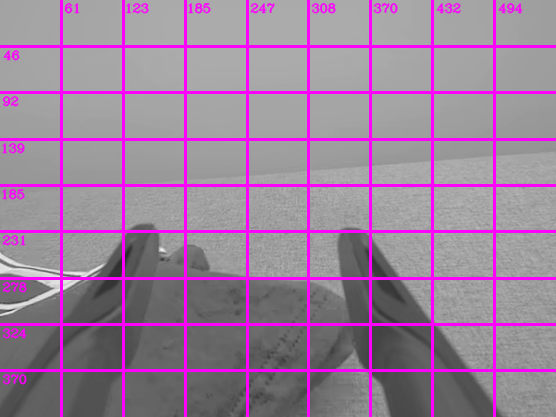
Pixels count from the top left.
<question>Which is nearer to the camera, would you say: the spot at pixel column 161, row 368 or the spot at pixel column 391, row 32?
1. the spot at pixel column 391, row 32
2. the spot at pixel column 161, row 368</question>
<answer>2. the spot at pixel column 161, row 368</answer>
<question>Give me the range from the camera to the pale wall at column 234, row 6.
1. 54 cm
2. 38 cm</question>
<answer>1. 54 cm</answer>
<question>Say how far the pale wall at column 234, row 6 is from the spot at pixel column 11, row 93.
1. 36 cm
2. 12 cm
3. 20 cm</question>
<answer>1. 36 cm</answer>
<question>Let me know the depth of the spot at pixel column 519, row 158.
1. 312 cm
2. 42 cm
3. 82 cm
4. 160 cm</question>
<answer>2. 42 cm</answer>
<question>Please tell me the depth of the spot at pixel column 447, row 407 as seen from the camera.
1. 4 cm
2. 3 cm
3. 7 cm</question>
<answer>3. 7 cm</answer>
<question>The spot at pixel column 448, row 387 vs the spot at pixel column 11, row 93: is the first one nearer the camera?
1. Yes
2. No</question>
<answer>1. Yes</answer>
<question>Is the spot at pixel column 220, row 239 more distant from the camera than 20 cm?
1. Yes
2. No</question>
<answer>1. Yes</answer>
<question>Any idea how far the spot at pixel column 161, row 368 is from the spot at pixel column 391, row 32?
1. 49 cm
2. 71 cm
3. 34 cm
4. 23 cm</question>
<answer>1. 49 cm</answer>
